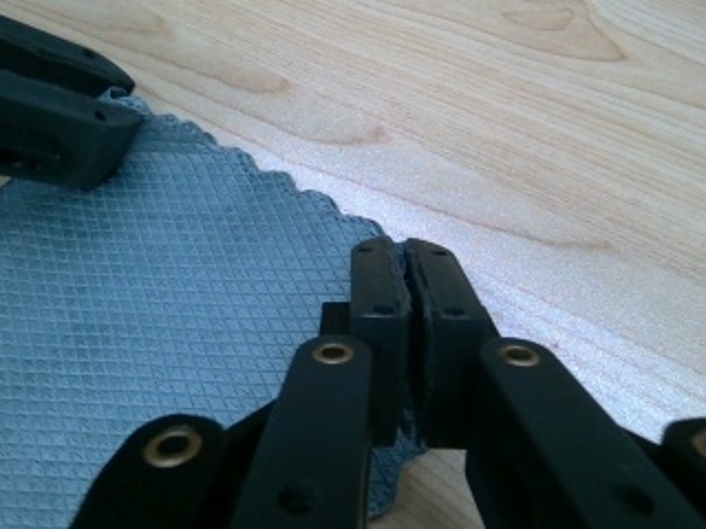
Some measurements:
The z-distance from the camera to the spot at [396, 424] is 7 cm.
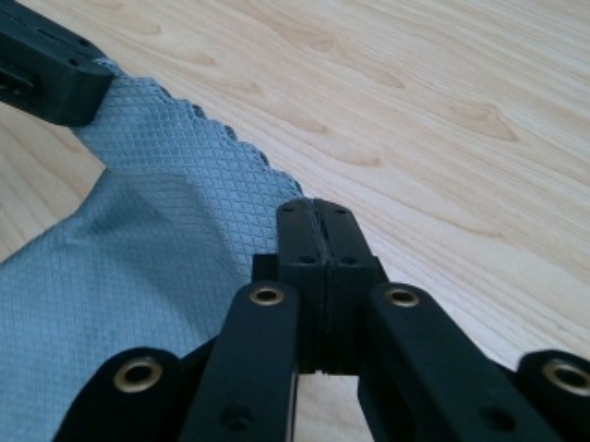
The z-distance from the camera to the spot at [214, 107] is 22 cm.
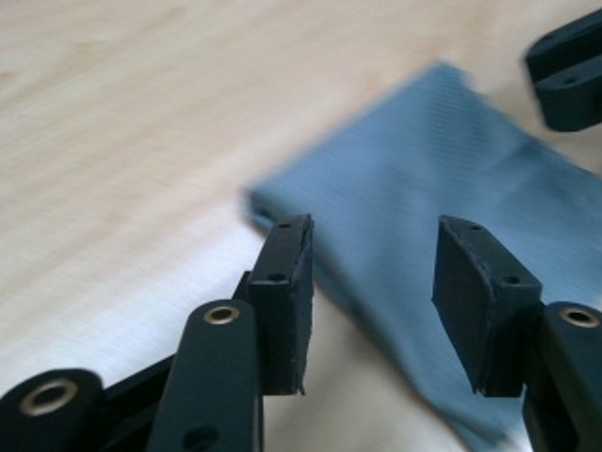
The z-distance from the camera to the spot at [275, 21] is 22 cm.
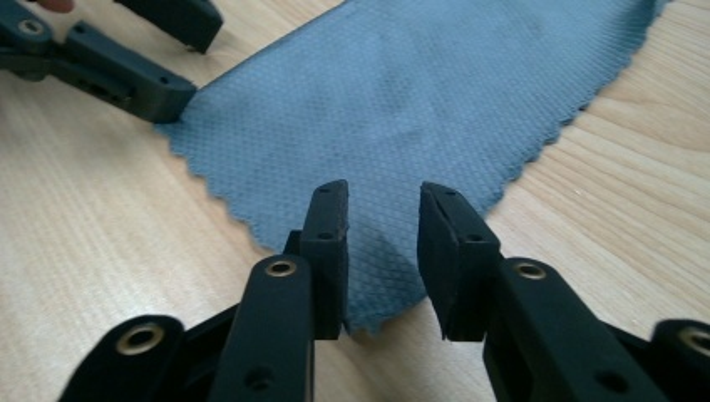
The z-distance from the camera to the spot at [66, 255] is 12 cm.
